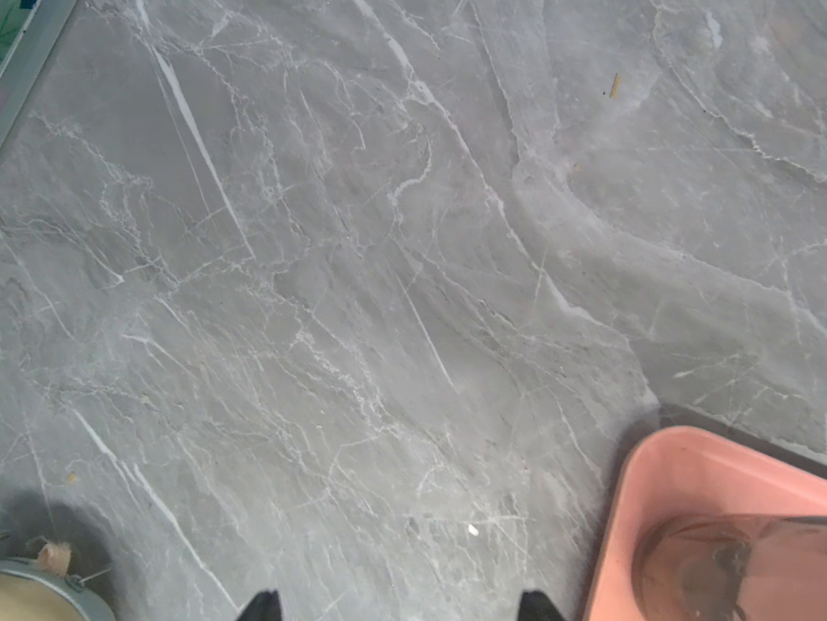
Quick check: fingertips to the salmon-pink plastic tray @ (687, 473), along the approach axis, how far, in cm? Around 13 centimetres forward.
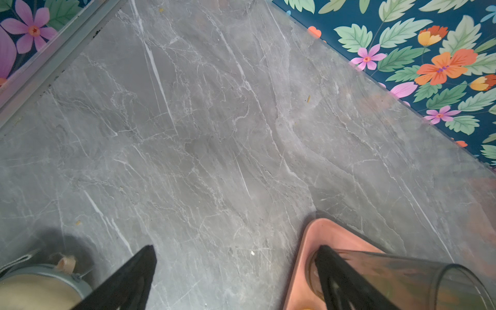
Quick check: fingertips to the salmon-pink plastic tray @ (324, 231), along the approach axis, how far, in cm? Around 12 centimetres forward.
